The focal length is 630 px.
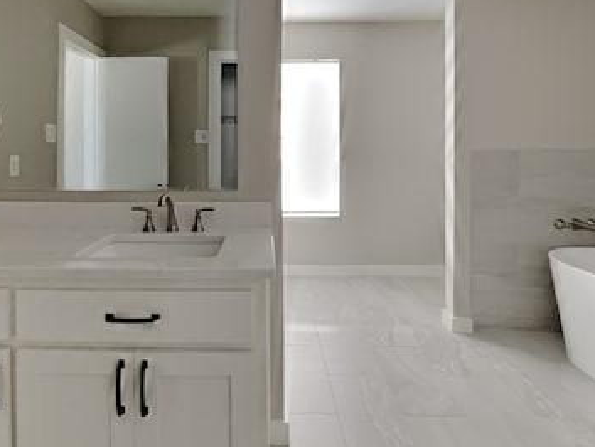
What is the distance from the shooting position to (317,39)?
5.96 meters

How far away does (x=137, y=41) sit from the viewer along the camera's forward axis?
8.21ft

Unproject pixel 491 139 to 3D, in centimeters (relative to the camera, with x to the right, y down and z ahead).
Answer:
(126, -56, 423)

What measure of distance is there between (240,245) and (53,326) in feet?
2.11

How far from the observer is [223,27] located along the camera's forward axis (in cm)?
250

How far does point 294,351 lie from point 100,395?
7.29ft

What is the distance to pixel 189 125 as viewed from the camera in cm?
254

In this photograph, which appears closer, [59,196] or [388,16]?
[59,196]

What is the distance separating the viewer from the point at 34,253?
5.98 feet

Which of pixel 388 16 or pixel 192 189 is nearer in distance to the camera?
pixel 192 189

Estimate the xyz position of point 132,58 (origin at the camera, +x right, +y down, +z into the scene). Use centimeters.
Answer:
(-67, -67, 251)

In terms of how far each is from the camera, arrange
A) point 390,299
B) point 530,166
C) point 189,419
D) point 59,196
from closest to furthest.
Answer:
point 189,419 → point 59,196 → point 530,166 → point 390,299

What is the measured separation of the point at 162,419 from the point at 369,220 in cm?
462

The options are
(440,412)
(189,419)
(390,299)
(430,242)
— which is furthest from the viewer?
(430,242)

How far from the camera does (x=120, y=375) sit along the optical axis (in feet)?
5.40

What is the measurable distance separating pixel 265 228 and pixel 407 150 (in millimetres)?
3870

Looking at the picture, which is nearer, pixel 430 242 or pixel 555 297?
pixel 555 297

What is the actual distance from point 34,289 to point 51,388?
0.27 m

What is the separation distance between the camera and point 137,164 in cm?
253

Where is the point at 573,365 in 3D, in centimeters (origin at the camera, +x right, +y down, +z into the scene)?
(151, 77, 366)

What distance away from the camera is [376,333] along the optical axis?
4230 millimetres

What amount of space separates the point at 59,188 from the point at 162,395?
1192 millimetres

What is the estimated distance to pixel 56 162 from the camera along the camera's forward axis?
250 cm
